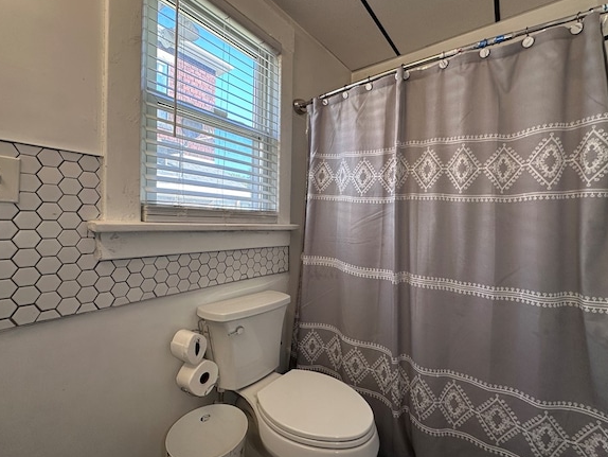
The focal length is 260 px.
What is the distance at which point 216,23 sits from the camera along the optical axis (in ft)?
3.68

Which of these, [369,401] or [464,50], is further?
[369,401]

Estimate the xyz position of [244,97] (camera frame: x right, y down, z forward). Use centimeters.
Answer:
(-29, -64, 125)

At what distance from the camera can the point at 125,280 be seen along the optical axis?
88 centimetres

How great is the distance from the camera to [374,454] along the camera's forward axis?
900 millimetres

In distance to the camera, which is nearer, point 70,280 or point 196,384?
point 70,280

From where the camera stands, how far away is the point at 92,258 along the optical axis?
0.81 meters

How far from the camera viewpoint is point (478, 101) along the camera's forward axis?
100cm

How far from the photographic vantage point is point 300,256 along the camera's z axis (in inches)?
61.7

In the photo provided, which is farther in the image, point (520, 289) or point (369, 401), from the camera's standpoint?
point (369, 401)

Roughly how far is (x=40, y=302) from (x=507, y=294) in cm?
148

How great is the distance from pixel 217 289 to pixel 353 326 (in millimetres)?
679

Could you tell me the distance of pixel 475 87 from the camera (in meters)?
1.01

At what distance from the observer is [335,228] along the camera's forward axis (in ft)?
4.56

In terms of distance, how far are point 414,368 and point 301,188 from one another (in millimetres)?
1083

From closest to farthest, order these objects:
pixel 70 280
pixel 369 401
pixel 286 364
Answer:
pixel 70 280 → pixel 369 401 → pixel 286 364

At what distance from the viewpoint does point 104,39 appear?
808mm

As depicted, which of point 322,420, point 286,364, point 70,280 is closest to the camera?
point 70,280

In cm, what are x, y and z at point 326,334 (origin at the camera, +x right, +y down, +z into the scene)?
(12, 56, 140)

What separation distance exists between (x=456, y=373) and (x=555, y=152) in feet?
2.93

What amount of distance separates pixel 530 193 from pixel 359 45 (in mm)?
1296

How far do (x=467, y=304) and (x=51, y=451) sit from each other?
1429mm

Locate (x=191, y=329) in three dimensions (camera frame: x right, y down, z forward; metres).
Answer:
(-0.45, 0.40, 1.06)
